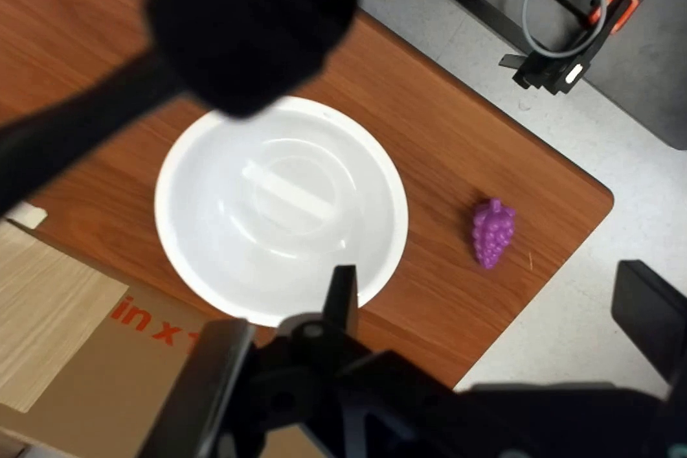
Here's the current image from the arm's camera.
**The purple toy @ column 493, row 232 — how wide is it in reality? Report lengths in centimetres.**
About 3.6 cm across.

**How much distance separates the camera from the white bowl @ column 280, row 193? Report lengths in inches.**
The white bowl @ column 280, row 193 sits about 18.2 in away.

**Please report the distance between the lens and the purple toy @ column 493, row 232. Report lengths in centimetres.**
About 45.5 cm.

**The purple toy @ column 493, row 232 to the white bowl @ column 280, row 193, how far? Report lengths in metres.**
approx 0.209 m

